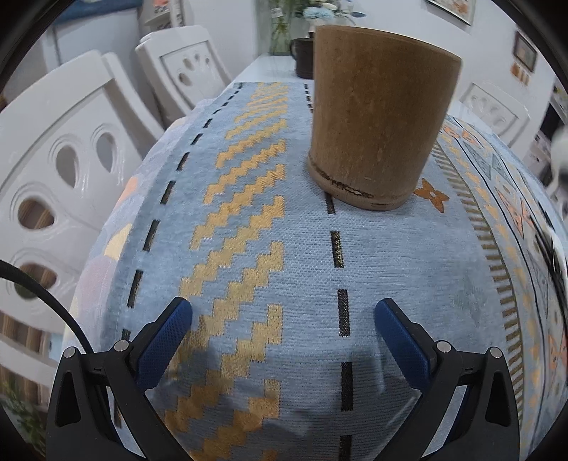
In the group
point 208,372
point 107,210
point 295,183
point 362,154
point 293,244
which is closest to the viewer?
point 208,372

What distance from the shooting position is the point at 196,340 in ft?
0.367

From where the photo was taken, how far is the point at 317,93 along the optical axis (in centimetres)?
11.4

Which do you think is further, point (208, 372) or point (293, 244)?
point (293, 244)

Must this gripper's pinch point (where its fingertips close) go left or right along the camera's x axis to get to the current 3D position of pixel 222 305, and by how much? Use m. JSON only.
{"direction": "left", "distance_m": 0.035}

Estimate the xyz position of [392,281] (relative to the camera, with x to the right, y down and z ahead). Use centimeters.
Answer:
(7.3, 2.7, 13.1)

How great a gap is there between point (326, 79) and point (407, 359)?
0.482 ft

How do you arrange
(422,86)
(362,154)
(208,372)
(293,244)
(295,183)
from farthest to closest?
(295,183) > (293,244) > (362,154) > (208,372) > (422,86)

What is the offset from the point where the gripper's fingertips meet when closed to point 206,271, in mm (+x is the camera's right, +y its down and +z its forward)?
(-48, -14, 5)

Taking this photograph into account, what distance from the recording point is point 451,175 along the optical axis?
0.635 ft

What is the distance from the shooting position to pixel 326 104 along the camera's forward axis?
0.367ft

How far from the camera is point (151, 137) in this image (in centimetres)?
26.2

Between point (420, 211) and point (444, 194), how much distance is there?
5.4 cm

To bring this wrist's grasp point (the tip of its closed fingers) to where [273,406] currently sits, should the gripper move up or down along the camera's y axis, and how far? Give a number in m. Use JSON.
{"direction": "down", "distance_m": 0.054}

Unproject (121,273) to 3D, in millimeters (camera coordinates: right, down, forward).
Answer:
(-115, 24, 127)

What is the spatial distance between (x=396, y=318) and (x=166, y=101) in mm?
477

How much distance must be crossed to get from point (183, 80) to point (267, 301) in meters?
0.510

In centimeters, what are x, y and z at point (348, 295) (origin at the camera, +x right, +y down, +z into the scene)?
(4.1, 3.4, 12.8)

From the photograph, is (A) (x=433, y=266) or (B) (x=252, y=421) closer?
(B) (x=252, y=421)

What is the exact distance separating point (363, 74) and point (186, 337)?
0.173 meters

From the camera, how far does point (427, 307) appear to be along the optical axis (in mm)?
121

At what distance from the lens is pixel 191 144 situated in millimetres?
208

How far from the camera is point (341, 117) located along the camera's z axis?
11.0 cm

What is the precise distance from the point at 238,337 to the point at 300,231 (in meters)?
0.080

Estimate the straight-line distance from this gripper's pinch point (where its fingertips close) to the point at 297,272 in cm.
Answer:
1.8

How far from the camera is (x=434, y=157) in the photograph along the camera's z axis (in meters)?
0.212

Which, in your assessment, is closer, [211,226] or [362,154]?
[362,154]
